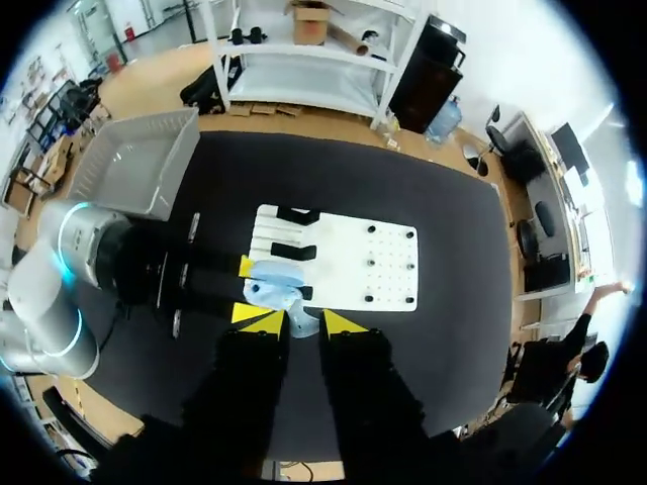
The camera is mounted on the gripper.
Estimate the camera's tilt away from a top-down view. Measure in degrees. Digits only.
19
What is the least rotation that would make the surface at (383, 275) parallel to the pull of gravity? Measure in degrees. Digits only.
90
